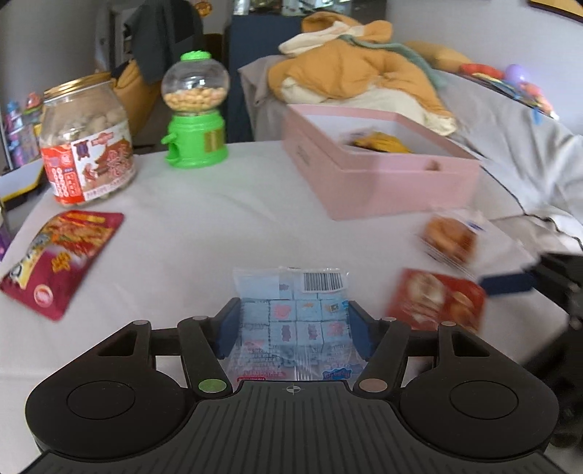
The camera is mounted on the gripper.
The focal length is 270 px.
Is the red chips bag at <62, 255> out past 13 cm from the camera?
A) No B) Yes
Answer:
B
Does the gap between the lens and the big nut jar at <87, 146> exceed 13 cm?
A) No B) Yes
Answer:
B
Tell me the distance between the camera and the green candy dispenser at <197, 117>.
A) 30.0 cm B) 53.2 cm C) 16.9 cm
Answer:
A
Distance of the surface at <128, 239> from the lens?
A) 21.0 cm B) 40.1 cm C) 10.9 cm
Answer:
A
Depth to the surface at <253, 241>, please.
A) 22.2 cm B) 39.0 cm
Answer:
A
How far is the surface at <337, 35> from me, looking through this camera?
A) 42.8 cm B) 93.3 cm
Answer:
B
